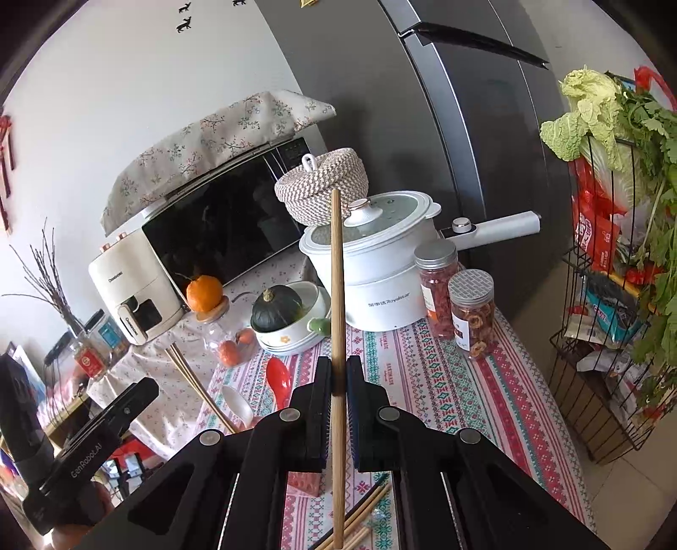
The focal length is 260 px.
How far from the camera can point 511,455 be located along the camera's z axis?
0.655 ft

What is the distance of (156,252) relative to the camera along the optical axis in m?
0.481

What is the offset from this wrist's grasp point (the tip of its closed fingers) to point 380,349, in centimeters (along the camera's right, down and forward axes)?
(6.4, 4.8, 28.6)

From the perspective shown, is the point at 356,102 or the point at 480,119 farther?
the point at 356,102

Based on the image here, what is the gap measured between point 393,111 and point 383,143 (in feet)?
0.353

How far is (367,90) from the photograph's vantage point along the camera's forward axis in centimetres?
48.7

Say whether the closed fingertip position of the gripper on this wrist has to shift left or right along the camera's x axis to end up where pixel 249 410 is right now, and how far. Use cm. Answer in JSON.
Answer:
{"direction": "left", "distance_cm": 10.1}

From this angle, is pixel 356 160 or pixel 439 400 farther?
pixel 356 160

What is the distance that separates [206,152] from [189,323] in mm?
437

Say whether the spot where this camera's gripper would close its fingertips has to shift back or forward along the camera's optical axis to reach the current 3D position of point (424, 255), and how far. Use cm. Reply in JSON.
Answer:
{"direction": "forward", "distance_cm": 18.7}

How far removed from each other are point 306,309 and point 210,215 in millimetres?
314

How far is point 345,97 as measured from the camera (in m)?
0.561

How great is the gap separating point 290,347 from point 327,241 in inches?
7.70

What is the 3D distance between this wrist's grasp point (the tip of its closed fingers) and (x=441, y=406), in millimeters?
233

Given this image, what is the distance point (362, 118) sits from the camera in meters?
0.572

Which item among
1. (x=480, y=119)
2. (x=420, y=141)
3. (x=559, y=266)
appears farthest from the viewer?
(x=559, y=266)

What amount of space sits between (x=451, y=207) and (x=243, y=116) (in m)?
0.509

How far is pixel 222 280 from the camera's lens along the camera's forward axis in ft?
1.918

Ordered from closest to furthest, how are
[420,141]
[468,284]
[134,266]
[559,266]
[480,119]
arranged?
[468,284], [480,119], [420,141], [134,266], [559,266]

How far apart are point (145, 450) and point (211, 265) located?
80.4cm

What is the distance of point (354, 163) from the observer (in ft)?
1.295

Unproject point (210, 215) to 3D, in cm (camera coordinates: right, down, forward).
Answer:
(-29.3, -18.6, 51.9)

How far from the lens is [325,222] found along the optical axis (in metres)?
0.446

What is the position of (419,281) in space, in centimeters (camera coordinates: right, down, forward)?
(11.8, -2.3, 37.5)

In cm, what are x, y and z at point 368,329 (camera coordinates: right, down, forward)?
(4.8, 5.4, 43.9)

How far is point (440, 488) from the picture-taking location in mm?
46

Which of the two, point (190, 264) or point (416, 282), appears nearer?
point (416, 282)
